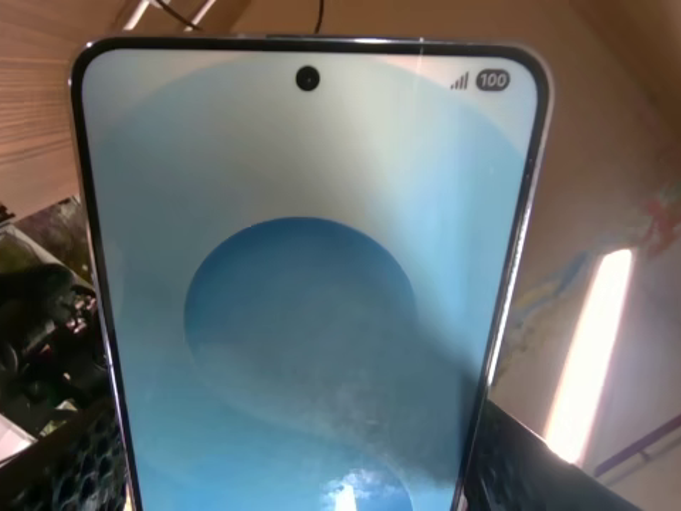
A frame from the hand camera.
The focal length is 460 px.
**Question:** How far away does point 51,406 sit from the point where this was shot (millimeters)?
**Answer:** 423 millimeters.

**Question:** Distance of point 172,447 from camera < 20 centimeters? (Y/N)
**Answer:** Y.

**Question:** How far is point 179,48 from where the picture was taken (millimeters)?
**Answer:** 64 millimeters.

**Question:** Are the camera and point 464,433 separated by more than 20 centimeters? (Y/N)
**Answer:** N.

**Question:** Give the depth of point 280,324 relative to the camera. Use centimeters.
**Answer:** 7.8 centimeters.

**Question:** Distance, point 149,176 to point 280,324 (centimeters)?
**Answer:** 3.2 centimeters.

